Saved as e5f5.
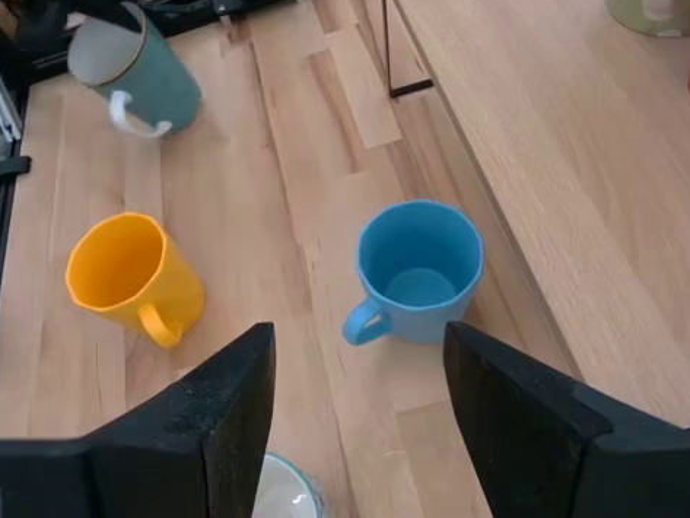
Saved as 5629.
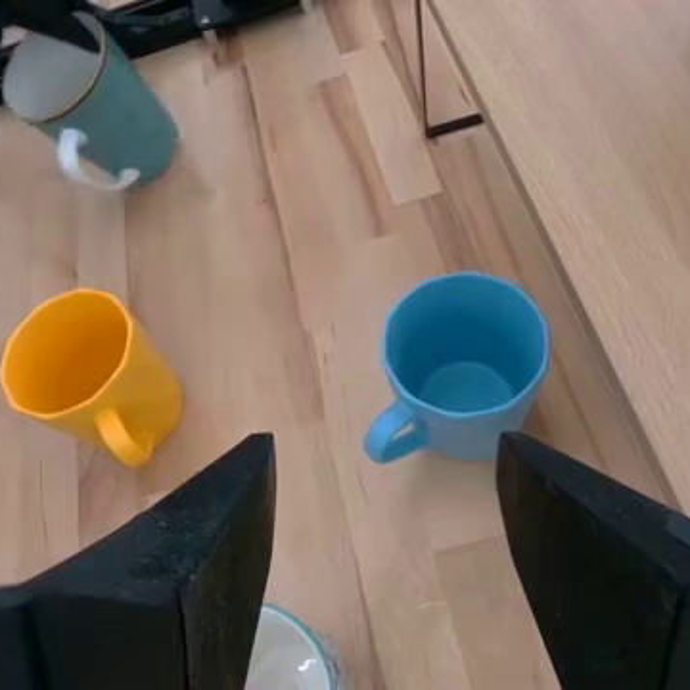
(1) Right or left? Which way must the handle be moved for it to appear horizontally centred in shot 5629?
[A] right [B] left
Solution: [A] right
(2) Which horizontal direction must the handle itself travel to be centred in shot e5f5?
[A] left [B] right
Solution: [B] right
